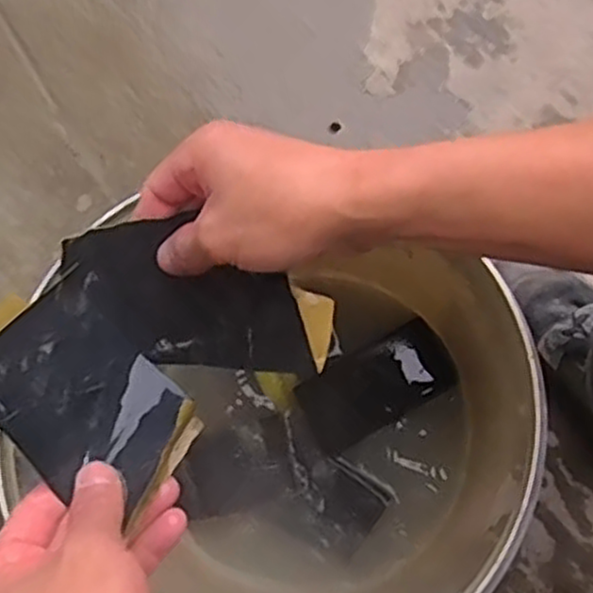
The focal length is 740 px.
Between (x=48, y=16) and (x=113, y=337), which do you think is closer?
(x=113, y=337)

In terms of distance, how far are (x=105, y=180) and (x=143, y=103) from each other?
0.102 m

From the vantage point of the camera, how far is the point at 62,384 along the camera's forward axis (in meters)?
0.360

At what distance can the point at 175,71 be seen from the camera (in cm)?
88.3

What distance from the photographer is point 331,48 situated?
34.29 inches

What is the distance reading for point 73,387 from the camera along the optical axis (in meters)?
0.365

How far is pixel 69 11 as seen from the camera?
3.020 feet

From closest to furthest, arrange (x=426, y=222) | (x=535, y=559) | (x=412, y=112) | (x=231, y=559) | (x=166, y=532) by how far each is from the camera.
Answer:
(x=426, y=222)
(x=166, y=532)
(x=231, y=559)
(x=535, y=559)
(x=412, y=112)

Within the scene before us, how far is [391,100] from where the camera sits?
0.853 m

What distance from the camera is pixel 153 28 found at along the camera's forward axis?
0.898 meters

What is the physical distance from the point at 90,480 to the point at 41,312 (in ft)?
0.267

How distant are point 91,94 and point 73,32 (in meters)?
0.087

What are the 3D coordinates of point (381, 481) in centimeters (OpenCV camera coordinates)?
(7.3, 15.7, 63.6)

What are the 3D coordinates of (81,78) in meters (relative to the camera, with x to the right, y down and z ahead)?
(-0.253, -0.260, 0.902)

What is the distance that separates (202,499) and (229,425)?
65mm

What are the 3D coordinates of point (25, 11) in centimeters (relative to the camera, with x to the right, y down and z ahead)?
(-32.8, -34.9, 93.0)

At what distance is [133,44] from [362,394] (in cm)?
52.0

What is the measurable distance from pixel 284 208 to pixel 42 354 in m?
0.131

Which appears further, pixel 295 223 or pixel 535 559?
pixel 535 559

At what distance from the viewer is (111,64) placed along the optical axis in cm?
89.9

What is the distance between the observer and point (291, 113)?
0.860 meters

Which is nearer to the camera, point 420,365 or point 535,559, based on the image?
point 420,365

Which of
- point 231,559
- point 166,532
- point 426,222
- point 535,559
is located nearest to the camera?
point 426,222
